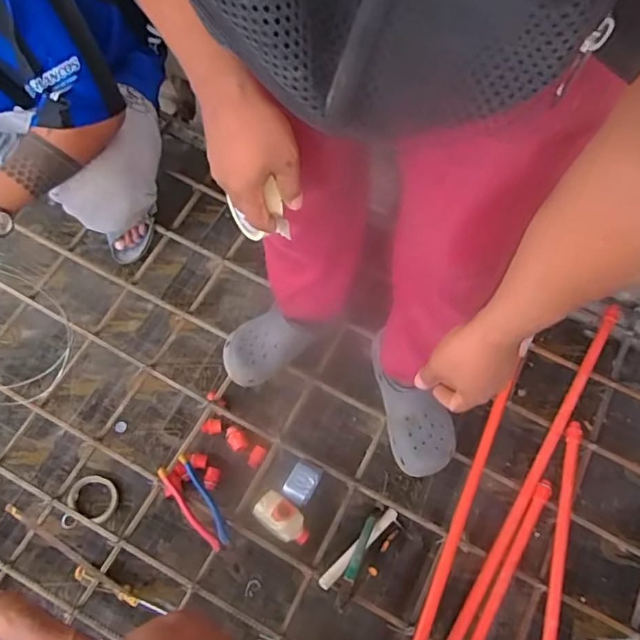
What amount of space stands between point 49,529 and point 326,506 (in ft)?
1.746

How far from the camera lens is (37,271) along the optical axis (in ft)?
3.866

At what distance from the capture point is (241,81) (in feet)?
1.639

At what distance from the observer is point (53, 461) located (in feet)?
3.443

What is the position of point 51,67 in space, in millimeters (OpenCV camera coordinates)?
(-365, -339, 737)

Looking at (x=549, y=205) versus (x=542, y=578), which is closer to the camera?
(x=549, y=205)

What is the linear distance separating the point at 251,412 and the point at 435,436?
377 millimetres

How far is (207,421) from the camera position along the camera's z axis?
1086 millimetres

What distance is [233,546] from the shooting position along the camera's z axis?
40.01 inches

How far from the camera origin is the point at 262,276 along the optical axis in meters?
1.286

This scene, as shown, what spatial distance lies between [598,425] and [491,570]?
0.386 m

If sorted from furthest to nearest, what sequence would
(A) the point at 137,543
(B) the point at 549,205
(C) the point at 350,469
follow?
(C) the point at 350,469 → (A) the point at 137,543 → (B) the point at 549,205

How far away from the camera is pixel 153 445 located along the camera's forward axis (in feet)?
3.449

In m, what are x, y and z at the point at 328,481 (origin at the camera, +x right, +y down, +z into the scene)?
(0.015, 0.328, 1.064)

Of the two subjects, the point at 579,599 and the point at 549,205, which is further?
the point at 579,599

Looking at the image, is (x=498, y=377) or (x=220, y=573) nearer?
(x=498, y=377)

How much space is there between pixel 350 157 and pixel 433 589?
0.717 metres

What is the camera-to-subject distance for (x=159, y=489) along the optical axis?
3.317 ft

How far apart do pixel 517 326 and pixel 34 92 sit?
70.8 cm

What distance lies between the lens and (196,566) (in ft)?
3.128

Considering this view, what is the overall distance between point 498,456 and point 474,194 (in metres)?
0.744

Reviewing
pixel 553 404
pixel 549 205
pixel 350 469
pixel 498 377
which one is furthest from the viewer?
pixel 553 404

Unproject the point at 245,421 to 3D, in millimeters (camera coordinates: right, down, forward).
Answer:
(-159, 215, 1105)
